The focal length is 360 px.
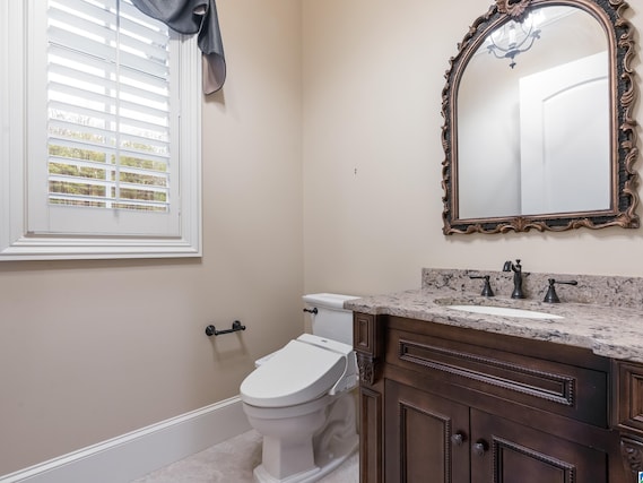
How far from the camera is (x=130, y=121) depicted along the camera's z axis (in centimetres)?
164

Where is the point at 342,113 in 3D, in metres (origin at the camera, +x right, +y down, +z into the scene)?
(0.12, -0.76, 2.12)

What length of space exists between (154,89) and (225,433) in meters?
1.85

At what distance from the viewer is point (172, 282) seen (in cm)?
179

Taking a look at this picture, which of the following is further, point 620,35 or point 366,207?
point 366,207

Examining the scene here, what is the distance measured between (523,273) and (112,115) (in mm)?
1888

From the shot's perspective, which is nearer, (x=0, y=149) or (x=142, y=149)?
(x=0, y=149)

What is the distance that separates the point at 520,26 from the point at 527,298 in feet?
3.55

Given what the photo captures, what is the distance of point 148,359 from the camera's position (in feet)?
5.60

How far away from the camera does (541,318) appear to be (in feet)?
3.70

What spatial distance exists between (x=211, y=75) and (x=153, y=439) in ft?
6.14

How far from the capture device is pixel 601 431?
0.83 metres

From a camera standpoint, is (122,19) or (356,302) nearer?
(356,302)

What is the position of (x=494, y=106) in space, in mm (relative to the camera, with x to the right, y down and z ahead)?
(731, -570, 1548)

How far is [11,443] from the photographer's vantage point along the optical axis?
134cm

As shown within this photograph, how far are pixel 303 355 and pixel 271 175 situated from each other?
3.61ft

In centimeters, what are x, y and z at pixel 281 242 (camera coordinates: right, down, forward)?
(-25, 1, 227)

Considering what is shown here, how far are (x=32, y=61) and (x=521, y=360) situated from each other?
78.5 inches

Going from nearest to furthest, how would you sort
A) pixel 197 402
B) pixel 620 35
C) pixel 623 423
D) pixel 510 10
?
pixel 623 423
pixel 620 35
pixel 510 10
pixel 197 402

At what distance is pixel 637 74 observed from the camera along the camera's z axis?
1.23 metres

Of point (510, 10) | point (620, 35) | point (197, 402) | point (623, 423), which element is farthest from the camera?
point (197, 402)

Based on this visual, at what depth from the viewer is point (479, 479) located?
103cm

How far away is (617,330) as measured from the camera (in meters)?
0.88
